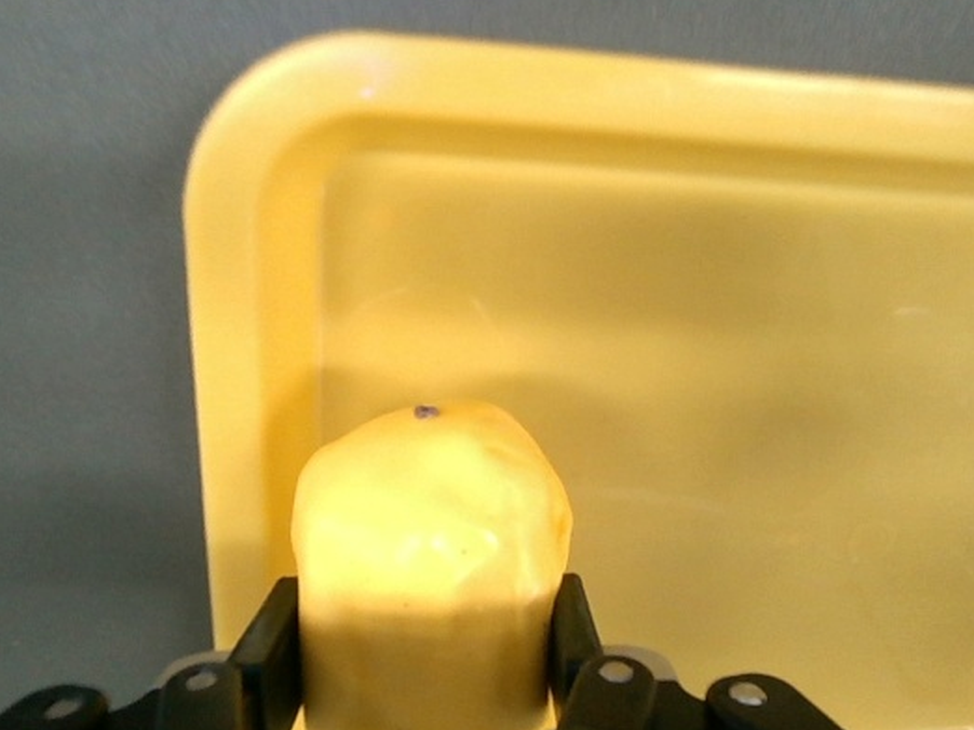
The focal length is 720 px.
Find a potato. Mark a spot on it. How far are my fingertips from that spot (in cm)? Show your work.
Where the fingertips would meet: pixel (429, 644), depth ≈ 16.4 cm
Potato: pixel (429, 568), depth ≈ 13.3 cm
Ahead = object depth - fingertip depth = 13.3 - 16.4 = -3.1 cm
Right of the fingertips ≈ 0.2 cm
Down from the fingertips ≈ -2.6 cm
Total distance = √(ahead² + right² + down²) = √((-3.1)² + 0.2² + (-2.6)²) = 4.1 cm
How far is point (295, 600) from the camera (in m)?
0.147
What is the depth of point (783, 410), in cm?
20.5
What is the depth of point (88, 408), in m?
0.189
